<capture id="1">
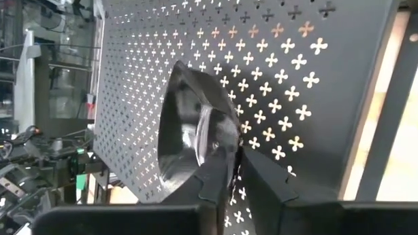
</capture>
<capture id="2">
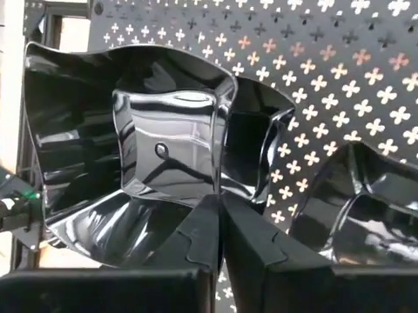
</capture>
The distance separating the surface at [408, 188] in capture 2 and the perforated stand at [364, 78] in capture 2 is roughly 5.6 cm.
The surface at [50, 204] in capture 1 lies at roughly 38.2 cm from the camera.
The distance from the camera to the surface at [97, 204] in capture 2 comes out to 14.4 cm.
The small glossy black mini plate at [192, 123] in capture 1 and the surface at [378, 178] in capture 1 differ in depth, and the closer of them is the small glossy black mini plate at [192, 123] in capture 1.
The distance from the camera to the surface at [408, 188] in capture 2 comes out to 12.7 cm.
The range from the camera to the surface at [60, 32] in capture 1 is 342.4 cm.
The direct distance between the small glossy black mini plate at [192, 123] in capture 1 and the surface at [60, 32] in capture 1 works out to 421.2 cm.
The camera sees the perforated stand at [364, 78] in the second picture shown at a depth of 14.3 cm.
